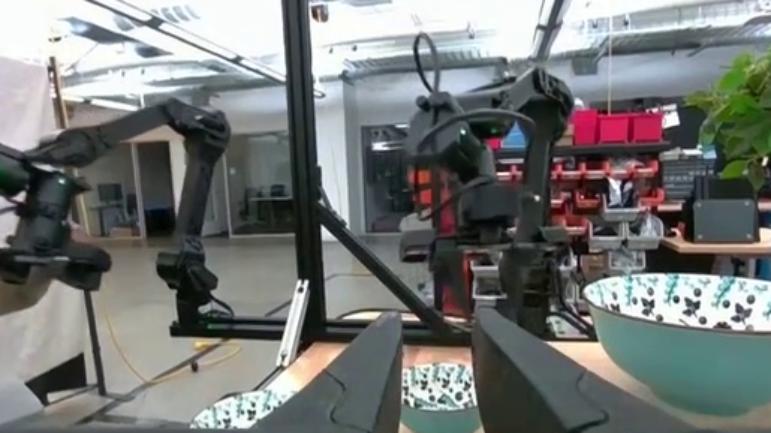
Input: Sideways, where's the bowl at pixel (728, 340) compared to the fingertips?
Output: 5.6 inches right
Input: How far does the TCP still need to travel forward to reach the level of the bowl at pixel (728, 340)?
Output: 3.5 inches
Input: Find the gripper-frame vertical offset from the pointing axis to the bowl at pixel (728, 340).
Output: 2.3 inches down
